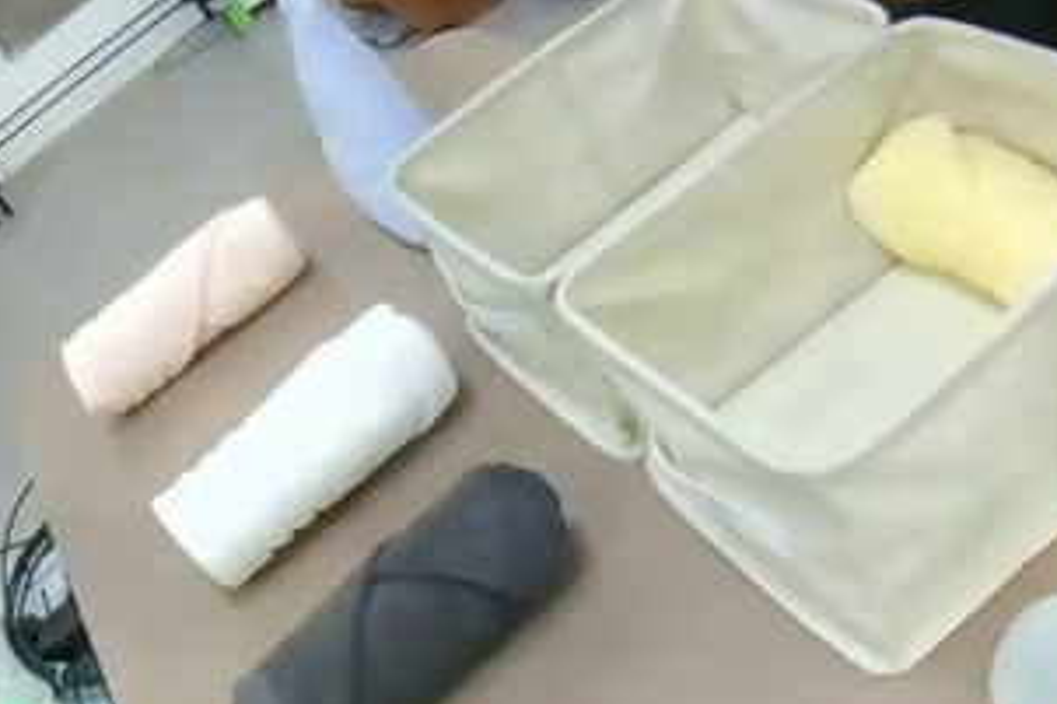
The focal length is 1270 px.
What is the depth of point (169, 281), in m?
1.02
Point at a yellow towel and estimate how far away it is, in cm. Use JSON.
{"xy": [950, 201], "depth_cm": 64.9}
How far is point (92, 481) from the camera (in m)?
1.02
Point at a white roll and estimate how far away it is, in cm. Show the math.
Location: (376, 383)
Opposite edges: (182, 548), (431, 339)
Size in the image = sqrt((431 - 182)**2 + (548 - 339)**2) = 325 px
Real size ~ 20.7 cm
Depth = focal length * real size / size in the image = 1270 * 20.7 / 325 = 80.9 cm
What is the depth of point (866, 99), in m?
0.67
